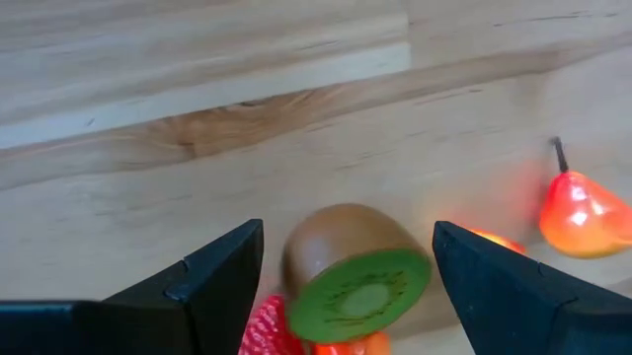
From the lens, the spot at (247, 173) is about 11.2 centimeters away.
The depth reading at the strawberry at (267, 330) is 11.6 centimeters.
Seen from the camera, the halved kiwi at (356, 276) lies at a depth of 8.7 centimeters.
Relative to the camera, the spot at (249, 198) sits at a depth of 11.5 centimeters.
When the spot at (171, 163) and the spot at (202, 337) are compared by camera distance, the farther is the spot at (171, 163).
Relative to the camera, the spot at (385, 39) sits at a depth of 10.9 centimeters.
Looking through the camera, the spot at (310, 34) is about 10.3 centimeters away.
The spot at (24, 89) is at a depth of 9.1 centimeters.
